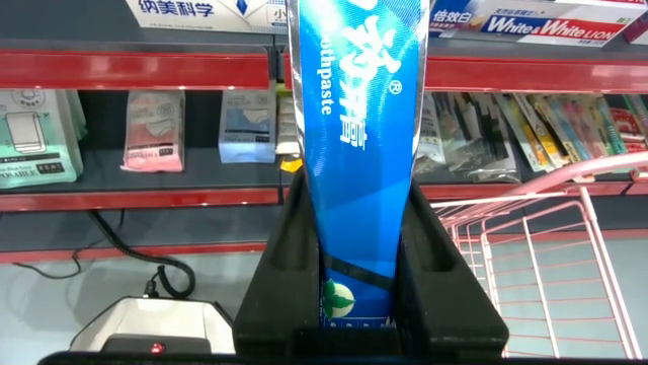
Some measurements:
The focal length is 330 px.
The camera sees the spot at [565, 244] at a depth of one thousand two hundred thirty-six millimetres.
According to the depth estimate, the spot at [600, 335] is one thousand one hundred eighty-two millimetres from the camera.
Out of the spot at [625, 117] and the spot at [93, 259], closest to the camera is the spot at [625, 117].
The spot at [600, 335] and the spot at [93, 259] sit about one thousand seven hundred eighty-six millimetres from each other.
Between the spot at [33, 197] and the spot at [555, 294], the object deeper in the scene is the spot at [555, 294].
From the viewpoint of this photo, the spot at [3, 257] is one thousand three millimetres away.
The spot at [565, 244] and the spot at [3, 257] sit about one thousand nine hundred nine millimetres from each other.
